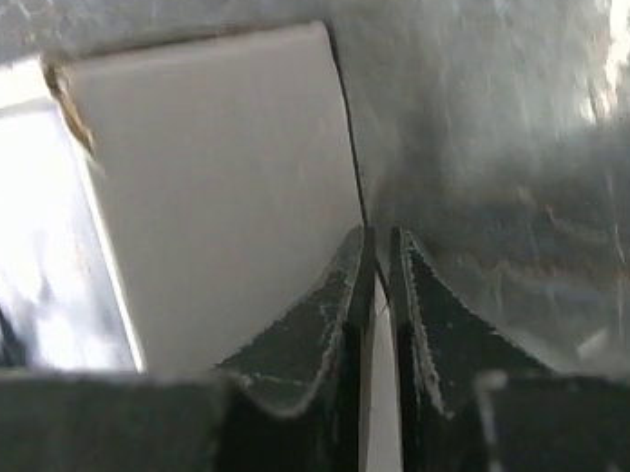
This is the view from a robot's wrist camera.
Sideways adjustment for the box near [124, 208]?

Looks like 3.9 cm left.

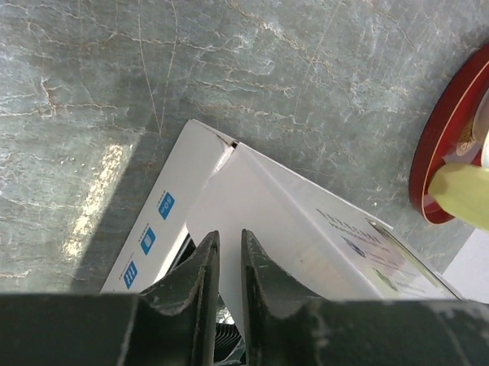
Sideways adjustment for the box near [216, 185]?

Looks like 0.8 cm left.

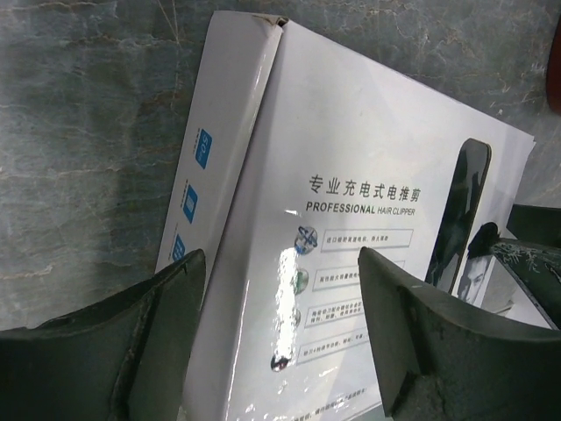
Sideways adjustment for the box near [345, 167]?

Looks like 2.9 cm right.

